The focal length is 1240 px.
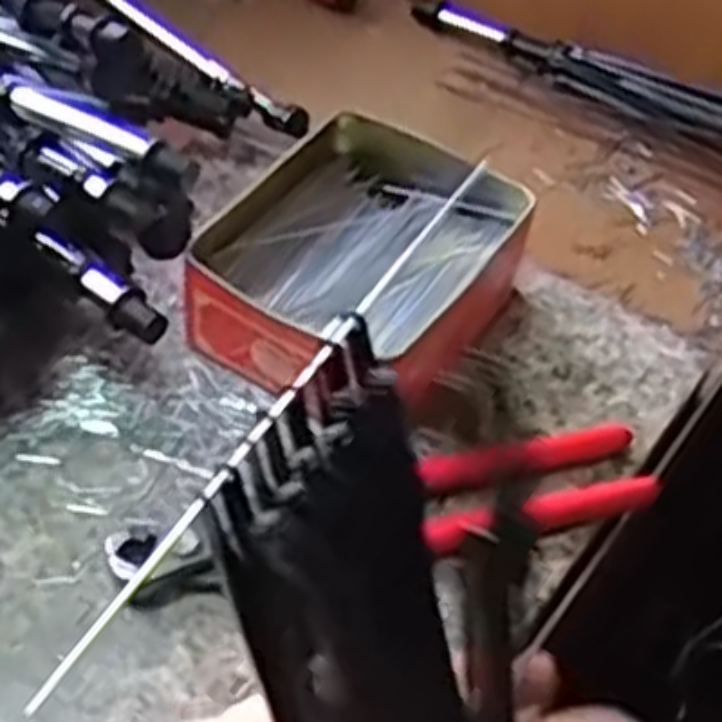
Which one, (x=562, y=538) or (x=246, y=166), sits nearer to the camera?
(x=562, y=538)

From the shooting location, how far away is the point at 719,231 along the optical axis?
61.6 cm

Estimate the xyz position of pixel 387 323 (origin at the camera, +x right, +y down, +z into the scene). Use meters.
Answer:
(0.010, -0.015, 0.494)

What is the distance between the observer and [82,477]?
0.45 meters

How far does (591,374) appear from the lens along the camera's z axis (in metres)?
0.51

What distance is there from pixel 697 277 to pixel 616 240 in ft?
0.14

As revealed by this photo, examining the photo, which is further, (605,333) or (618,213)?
(618,213)

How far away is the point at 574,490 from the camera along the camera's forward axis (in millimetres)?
453

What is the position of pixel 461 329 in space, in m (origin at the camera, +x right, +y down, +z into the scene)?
(0.040, -0.013, 0.502)

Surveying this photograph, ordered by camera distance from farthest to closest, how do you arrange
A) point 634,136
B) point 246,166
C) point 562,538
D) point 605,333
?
point 634,136 → point 246,166 → point 605,333 → point 562,538

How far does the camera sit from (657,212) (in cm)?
62.1

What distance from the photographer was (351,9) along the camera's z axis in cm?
70.7

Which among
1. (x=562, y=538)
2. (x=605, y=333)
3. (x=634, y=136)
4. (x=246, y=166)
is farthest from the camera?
(x=634, y=136)

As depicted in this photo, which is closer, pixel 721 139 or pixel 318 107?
pixel 721 139

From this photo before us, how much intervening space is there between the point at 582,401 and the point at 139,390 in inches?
6.87

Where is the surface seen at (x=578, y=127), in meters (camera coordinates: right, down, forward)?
(0.111, -0.119, 0.643)

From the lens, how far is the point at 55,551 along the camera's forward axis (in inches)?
16.79

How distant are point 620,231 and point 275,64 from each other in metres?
0.23

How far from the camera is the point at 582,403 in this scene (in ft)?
1.62

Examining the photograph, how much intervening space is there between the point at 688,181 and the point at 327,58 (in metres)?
0.21

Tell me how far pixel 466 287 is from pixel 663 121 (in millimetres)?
193

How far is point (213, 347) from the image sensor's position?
484mm

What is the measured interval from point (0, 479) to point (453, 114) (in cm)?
33.4
